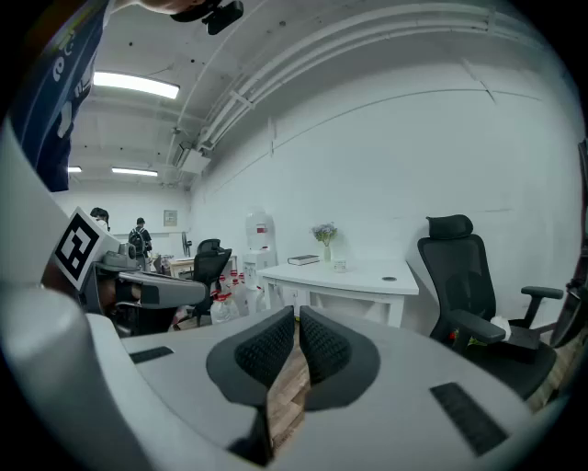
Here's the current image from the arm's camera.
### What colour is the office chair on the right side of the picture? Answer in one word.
Black

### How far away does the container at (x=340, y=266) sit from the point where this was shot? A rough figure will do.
0.8 meters

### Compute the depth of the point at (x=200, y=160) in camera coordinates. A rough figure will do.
2.8 meters

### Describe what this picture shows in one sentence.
A wide-angle view from a gripper shows an office-like room with desks, wheeled chairs, a water dispenser, a vase of flowers and people in the background.

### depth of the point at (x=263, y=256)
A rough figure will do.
1.6 meters

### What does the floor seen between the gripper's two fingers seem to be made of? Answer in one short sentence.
It seems to be made of wood or a wood-look material.

